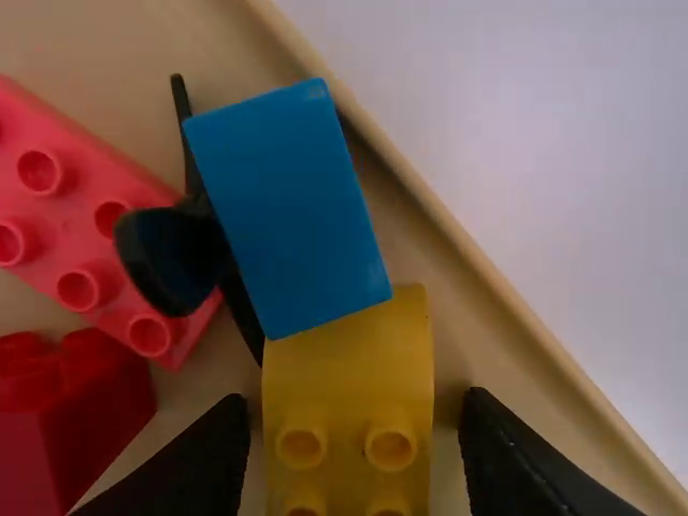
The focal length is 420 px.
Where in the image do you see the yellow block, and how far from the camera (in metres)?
(349, 376), 0.077 metres

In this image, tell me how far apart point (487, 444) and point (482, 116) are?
6.5 cm

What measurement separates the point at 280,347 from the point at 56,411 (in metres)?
0.039

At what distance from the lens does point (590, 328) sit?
0.096m

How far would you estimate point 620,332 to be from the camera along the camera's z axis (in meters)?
0.096

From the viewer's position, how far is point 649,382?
0.324 feet

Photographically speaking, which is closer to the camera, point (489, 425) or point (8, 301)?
point (489, 425)

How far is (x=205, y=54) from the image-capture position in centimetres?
8.3

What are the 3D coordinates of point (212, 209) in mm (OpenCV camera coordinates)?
(-20, -8, 60)

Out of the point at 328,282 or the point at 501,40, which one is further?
the point at 501,40

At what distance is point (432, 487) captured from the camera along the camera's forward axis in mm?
104

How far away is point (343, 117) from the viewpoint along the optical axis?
0.087m

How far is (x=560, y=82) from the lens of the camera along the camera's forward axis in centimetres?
8.5

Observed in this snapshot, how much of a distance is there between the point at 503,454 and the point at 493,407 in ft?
0.039

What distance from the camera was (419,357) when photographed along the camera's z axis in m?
0.077

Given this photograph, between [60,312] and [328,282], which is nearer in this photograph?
[328,282]

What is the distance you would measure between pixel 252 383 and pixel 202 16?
0.261 ft

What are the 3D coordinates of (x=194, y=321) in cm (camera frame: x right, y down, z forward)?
(-3.3, 1.2, 8.6)
